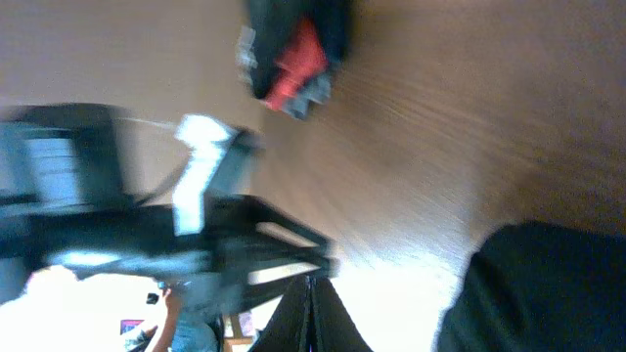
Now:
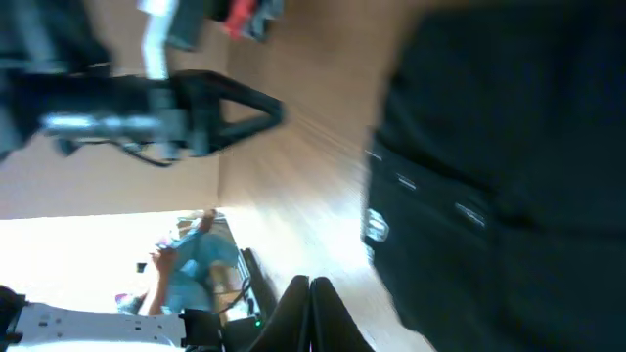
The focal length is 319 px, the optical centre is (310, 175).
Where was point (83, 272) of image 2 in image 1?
[94, 294]
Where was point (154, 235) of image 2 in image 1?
hidden
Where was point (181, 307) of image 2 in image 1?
[187, 350]
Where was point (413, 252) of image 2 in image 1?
out of view
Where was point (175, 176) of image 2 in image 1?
hidden
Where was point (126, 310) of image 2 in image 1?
[133, 343]
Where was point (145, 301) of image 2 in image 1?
[150, 340]
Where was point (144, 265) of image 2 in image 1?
[155, 296]
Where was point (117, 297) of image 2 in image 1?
[124, 324]
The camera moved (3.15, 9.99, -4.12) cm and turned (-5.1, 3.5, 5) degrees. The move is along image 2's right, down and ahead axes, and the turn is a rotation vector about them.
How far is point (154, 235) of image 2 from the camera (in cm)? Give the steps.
In image 1: hidden, so can't triangulate
Depth: about 259.2 cm
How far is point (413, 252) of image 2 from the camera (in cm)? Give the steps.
In image 1: out of view, so can't triangulate
Depth: about 21.2 cm
